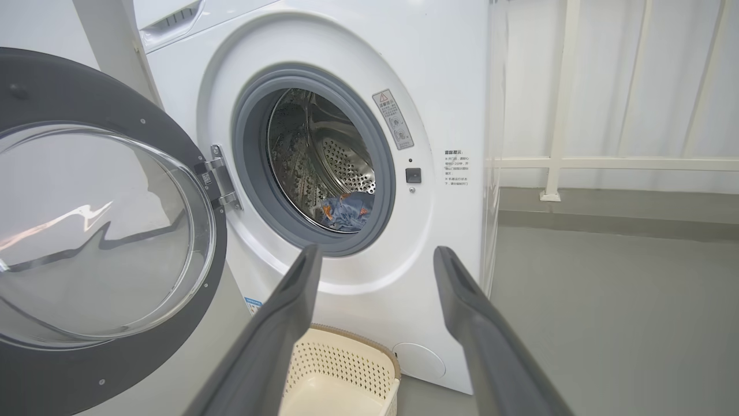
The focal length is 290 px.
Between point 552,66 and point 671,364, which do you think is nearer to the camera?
point 671,364

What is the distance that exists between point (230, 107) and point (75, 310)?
415mm

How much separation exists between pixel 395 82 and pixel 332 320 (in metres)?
0.49

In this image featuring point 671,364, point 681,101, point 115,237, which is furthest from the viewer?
point 681,101

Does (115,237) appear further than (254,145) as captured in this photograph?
No

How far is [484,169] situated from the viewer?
35.4cm

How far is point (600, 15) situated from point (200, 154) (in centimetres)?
137.1

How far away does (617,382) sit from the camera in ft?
1.80

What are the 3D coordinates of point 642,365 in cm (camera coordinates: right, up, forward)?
(58.6, -28.9, 57.1)

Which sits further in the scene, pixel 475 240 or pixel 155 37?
pixel 155 37

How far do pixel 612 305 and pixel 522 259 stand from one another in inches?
11.09

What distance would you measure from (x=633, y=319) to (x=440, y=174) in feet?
2.32

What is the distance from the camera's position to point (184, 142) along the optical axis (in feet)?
1.70

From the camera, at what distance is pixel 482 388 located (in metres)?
0.07

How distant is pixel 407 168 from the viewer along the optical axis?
41.0 cm

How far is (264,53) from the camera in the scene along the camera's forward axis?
0.42 metres

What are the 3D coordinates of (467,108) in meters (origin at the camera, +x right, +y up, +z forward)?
(0.116, 0.140, 0.326)

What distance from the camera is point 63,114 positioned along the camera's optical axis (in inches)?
15.12

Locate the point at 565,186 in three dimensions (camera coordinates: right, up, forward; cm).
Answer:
(88.6, 19.5, 125.1)

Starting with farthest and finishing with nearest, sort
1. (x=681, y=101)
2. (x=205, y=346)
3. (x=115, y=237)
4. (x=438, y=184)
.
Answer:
(x=681, y=101), (x=205, y=346), (x=115, y=237), (x=438, y=184)

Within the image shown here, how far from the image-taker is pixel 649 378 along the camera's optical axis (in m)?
0.54

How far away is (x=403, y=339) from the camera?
1.834 feet

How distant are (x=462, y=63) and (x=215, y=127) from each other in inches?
18.16
